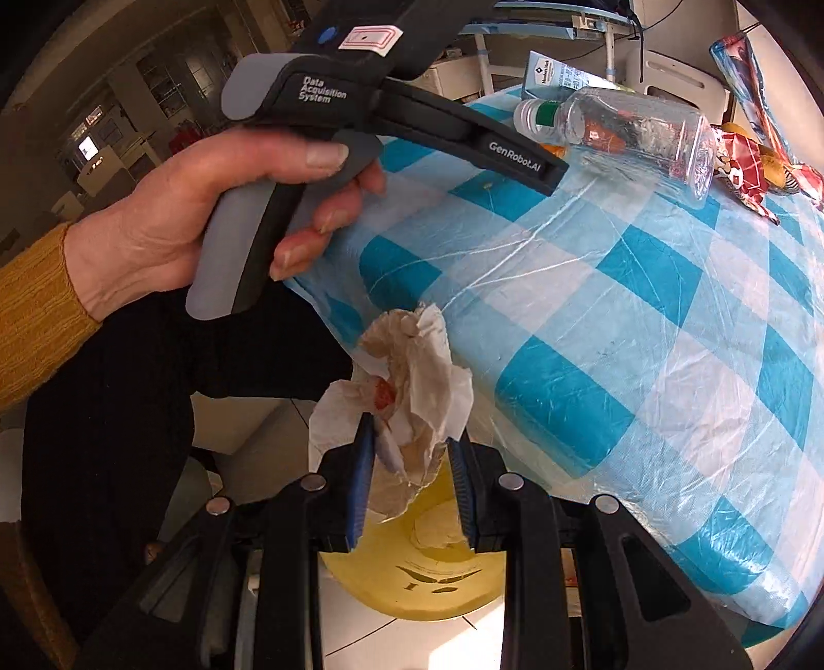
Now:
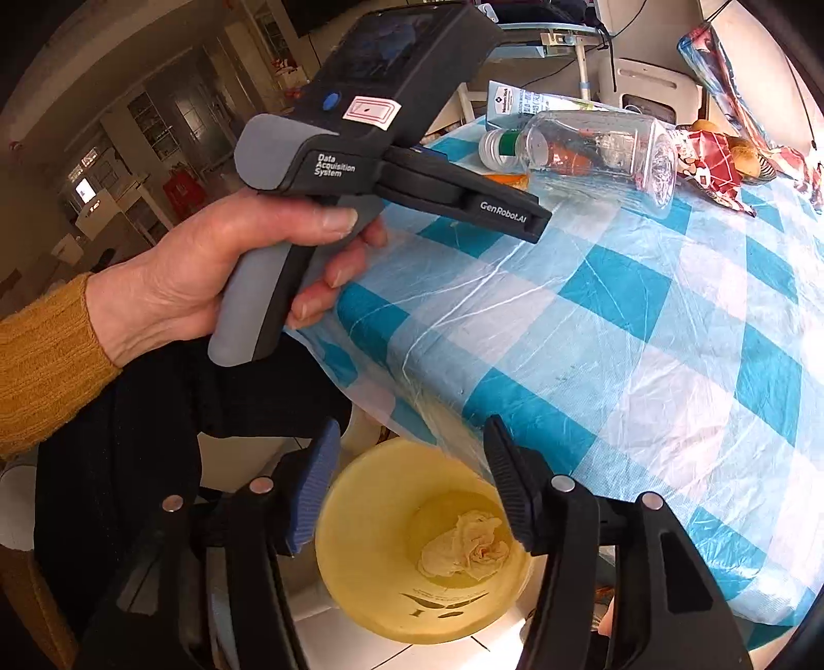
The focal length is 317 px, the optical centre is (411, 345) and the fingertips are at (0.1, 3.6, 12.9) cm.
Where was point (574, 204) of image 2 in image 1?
[608, 182]
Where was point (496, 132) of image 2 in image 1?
[534, 102]
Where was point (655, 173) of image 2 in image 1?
[696, 165]
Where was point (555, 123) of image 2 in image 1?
[595, 101]
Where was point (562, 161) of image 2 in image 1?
[599, 138]
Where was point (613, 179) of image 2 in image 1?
[649, 163]
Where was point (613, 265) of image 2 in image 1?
[648, 248]
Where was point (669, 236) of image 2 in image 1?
[700, 228]
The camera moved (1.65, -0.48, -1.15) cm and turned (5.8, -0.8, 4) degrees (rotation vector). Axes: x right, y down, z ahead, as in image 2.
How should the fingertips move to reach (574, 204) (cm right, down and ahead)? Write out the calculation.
In image 1: (608, 182)
Lens distortion: too large to triangulate
Depth by eye ~ 19.1 cm
Right of the camera ~ 11.8 cm
Down from the camera ~ -10.2 cm
From the fingertips = (right, down, depth) - fingertips = (11.8, -10.2, 19.1) - (0.1, 3.6, 12.9) = (11.7, -13.8, 6.2) cm
Between the fingers? no
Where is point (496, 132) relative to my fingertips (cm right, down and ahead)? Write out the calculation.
In image 1: (534, 102)
Lens distortion: too large to triangulate
Depth by eye ~ 20.9 cm
Right of the camera ~ 6.9 cm
Down from the camera ~ -17.4 cm
From the fingertips = (right, down, depth) - fingertips = (6.9, -17.4, 20.9) - (0.1, 3.6, 12.9) = (6.8, -21.0, 8.0) cm
Between the fingers? no
